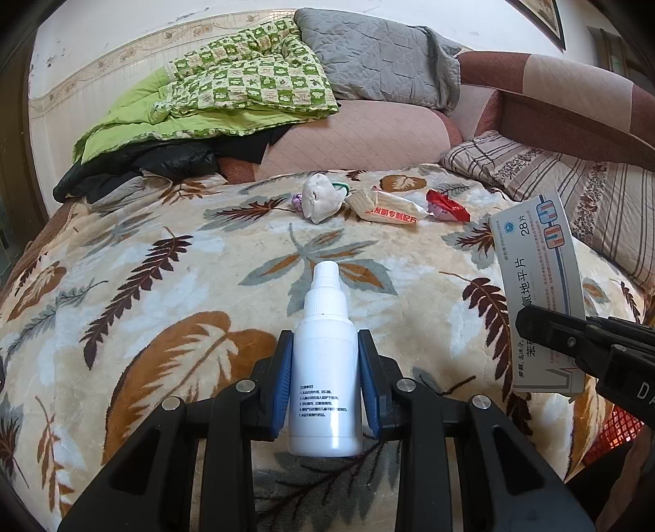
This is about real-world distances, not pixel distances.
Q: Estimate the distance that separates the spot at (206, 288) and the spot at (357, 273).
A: 154 mm
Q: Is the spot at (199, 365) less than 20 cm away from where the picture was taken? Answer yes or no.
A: Yes
